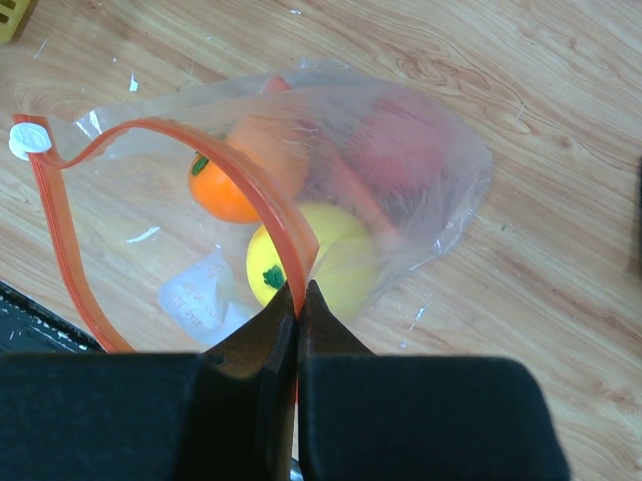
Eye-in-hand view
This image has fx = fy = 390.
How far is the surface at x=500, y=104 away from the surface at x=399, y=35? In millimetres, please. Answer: around 105 millimetres
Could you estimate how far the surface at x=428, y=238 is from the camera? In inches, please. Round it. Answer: around 13 inches
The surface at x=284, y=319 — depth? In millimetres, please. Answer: around 101 millimetres
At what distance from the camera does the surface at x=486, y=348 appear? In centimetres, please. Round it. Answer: around 35 centimetres
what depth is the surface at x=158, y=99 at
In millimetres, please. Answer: around 350 millimetres
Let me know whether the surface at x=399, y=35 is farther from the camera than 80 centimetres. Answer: no
